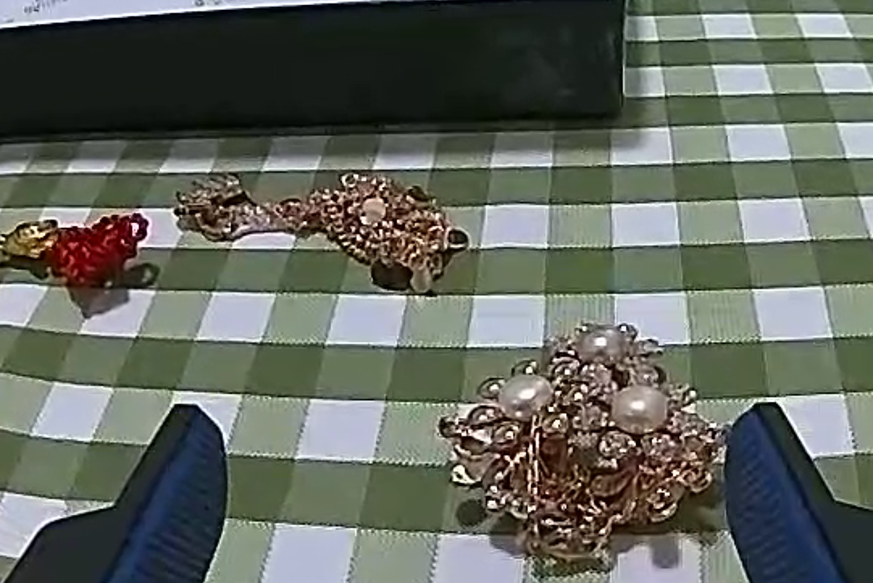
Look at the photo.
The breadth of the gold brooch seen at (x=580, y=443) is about 4 centimetres.
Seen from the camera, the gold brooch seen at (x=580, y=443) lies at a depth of 16 centimetres.
